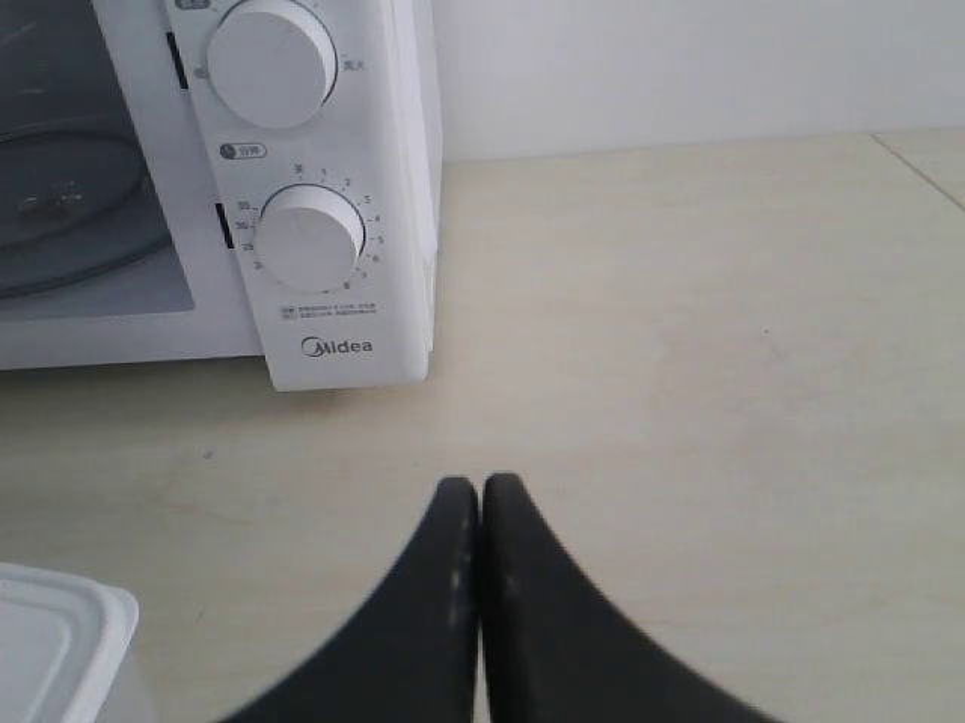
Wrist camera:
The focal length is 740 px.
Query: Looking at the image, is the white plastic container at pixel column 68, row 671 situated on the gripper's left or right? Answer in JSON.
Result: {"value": "left"}
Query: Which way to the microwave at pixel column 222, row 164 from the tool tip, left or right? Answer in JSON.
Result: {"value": "left"}
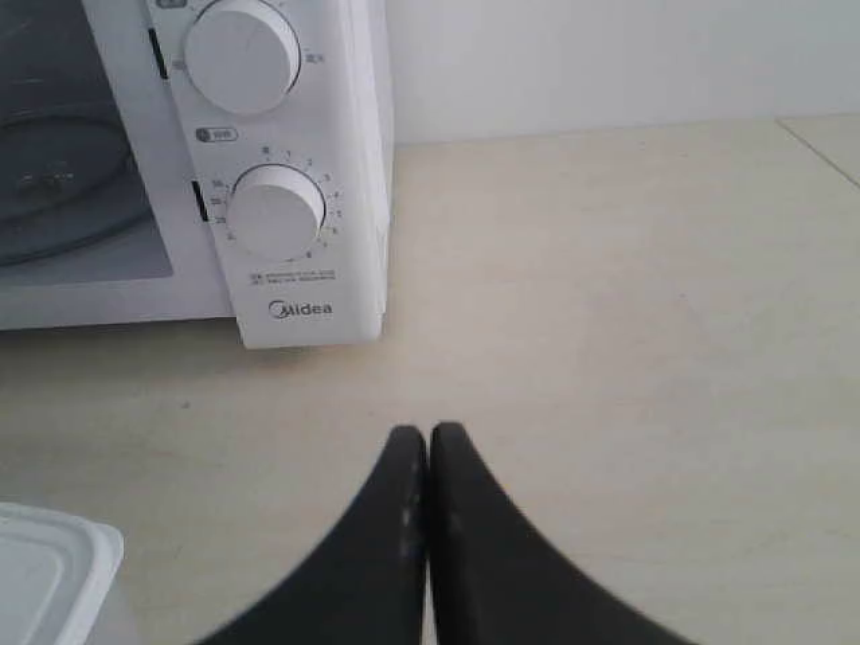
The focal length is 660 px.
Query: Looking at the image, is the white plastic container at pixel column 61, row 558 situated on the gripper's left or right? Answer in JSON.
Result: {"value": "left"}
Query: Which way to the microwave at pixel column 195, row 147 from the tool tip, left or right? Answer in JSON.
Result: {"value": "left"}
